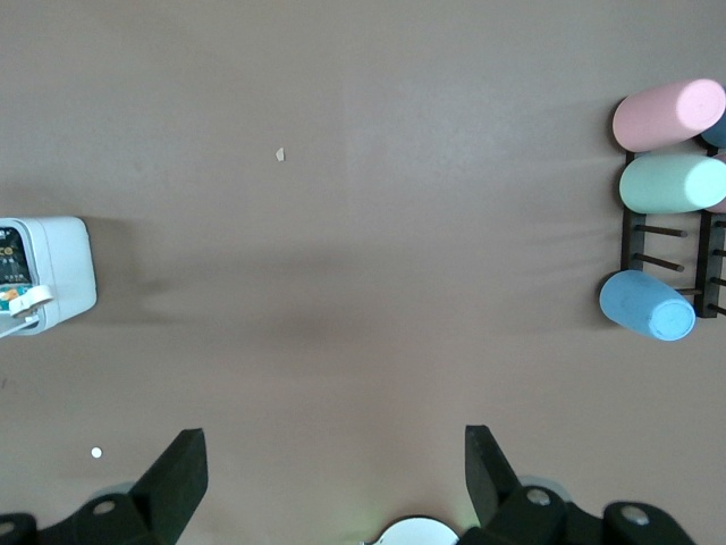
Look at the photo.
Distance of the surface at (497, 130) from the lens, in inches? about 23.4 in
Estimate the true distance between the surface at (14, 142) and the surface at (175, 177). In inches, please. about 9.5 in
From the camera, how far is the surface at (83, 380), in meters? about 0.700 m
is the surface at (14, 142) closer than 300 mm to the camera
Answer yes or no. no
